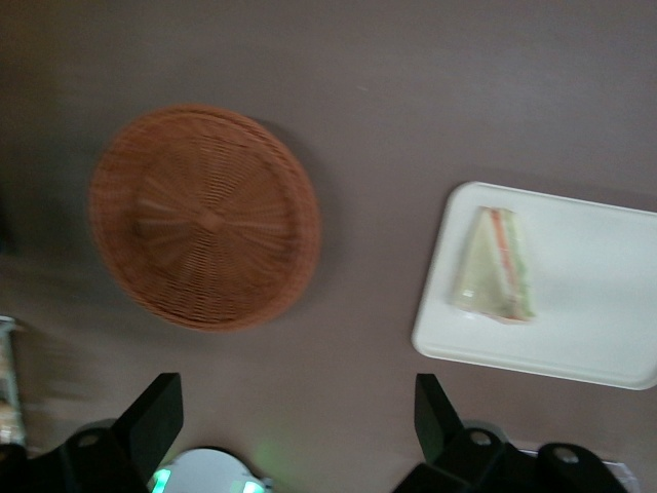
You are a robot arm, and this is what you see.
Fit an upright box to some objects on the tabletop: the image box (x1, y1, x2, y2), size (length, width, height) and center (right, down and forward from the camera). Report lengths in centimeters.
- brown wicker basket: [89, 105, 320, 331]; [28.5, 27.9, 5.7]; [-15.7, -3.3, 52.2] cm

